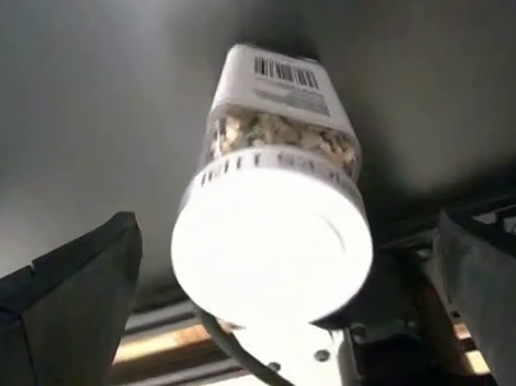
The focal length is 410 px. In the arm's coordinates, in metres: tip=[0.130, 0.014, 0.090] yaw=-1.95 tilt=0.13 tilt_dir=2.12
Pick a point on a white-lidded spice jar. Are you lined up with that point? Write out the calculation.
White-lidded spice jar: pixel (272, 221)
Where the gripper would land: (288, 232)
Gap right in the picture: about -0.004 m
Gap up in the picture: about 0.018 m
Picture right, in the arm's axes = (cos(yaw), sin(yaw)) = (cos(-1.95), sin(-1.95)) = (-0.370, -0.929)
Picture up, in the arm's axes = (-sin(yaw), cos(yaw)) = (0.929, -0.370)
Move = gap right * picture right + gap up * picture up = -0.004 * (-0.370, -0.929) + 0.018 * (0.929, -0.370) = (0.018, -0.003) m
Goal = tip + move = (0.130, 0.014) + (0.018, -0.003) = (0.148, 0.011) m
Distance to move = sqrt(0.018^2 + (-0.003)^2) = 0.018 m
Lined up (within 0.02 m)? 0.018 < 0.02, so yes
